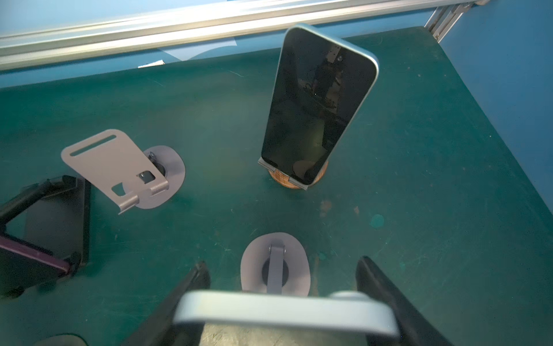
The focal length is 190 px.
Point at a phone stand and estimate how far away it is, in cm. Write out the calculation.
Position in the image: (139, 178)
Opposite edges: (96, 134), (166, 200)
Apparent span = sqrt((166 - 96)**2 + (200 - 134)**2) = 96 px
Actual span ~ 10.9 cm
Distance = focal length * actual span / apparent span = 190 * 10.9 / 96 = 21.6 cm
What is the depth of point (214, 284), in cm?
22.9
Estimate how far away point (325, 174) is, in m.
0.277
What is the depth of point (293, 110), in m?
0.172
